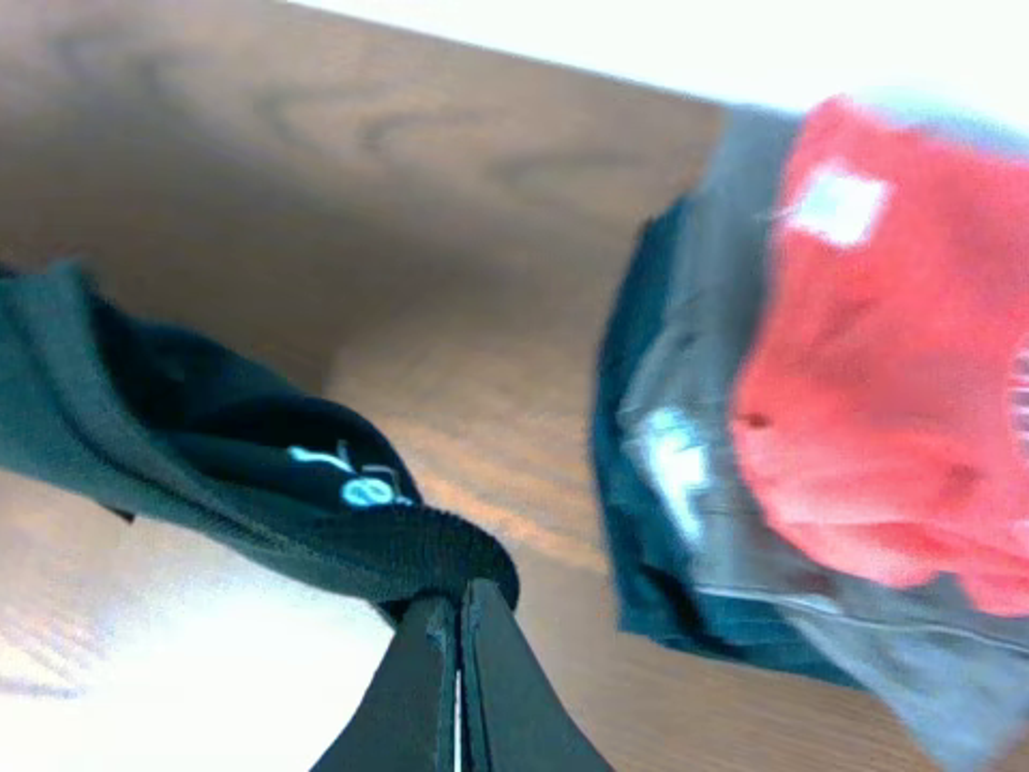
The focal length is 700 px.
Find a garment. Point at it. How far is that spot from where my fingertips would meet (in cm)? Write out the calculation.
Where the fingertips would meet: at (450, 637), depth ≈ 9.5 cm
Garment: at (933, 228), depth ≈ 31.6 cm
Ahead = object depth - fingertip depth = 31.6 - 9.5 = 22.1 cm
Right of the fingertips ≈ 22.1 cm
Down from the fingertips ≈ -10.5 cm
Straight-line distance = √(ahead² + right² + down²) = √(22.1² + 22.1² + (-10.5)²) = 33.0 cm
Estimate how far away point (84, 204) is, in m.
0.536
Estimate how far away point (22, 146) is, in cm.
55.8
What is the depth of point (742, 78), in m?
0.474
